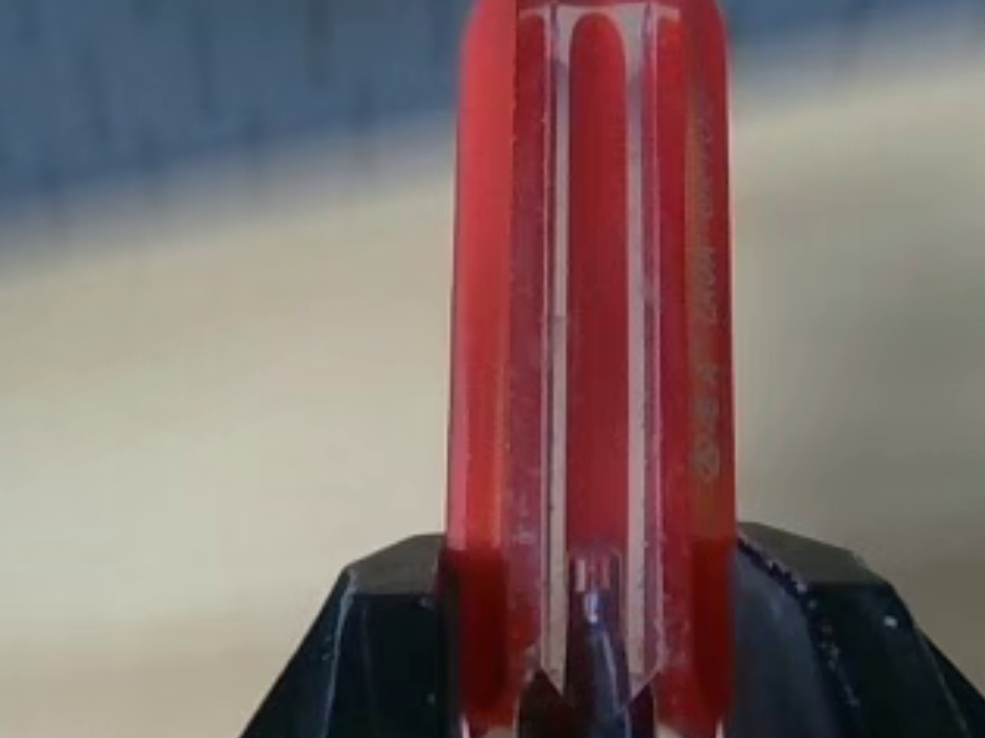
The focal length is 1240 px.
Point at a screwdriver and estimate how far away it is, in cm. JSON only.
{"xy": [592, 420], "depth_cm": 9.7}
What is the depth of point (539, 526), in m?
0.10
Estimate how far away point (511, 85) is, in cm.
10.6
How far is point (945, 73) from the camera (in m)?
0.23
